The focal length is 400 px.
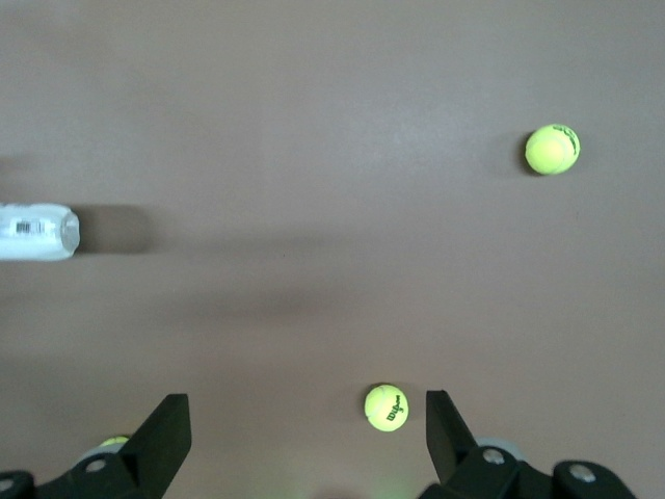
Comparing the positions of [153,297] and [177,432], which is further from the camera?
[153,297]

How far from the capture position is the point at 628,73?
565 millimetres

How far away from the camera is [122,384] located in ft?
2.26

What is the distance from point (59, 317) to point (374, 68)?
647 mm

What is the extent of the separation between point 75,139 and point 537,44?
697 millimetres

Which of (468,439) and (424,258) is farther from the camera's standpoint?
(424,258)

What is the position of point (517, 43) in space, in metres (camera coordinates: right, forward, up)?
(0.258, 0.563, 0.294)

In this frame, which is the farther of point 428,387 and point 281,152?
point 428,387

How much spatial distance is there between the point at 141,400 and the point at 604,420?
788mm

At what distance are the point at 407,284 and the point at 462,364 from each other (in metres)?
0.17

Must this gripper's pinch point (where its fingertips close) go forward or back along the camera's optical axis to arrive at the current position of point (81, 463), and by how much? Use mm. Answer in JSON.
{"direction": "back", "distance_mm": 58}

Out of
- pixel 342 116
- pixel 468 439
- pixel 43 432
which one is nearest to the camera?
pixel 468 439

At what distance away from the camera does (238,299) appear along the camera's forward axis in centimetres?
65.2

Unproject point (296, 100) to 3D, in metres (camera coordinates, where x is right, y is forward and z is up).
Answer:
(-0.056, 0.589, 0.221)

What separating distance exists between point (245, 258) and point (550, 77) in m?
0.52

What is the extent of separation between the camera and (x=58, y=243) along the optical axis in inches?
21.93

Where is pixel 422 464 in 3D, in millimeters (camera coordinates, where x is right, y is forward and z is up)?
(152, 697, -372)

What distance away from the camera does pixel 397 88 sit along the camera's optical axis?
0.58 m

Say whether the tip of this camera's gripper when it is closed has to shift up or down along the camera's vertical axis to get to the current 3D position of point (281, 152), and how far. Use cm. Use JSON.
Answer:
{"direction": "up", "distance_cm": 20.8}

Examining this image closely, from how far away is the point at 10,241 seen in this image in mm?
552

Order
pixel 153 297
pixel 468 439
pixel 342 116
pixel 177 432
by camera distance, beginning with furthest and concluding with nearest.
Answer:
pixel 153 297 → pixel 342 116 → pixel 177 432 → pixel 468 439

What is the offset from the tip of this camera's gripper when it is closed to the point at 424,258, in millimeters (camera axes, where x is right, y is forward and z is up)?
(150, 464, 49)

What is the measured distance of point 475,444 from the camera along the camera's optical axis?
0.393 feet

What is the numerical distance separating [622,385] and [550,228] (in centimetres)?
29.7

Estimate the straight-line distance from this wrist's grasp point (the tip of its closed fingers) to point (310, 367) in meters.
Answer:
0.52

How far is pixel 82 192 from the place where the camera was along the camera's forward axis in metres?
0.63

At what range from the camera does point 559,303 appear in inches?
24.92
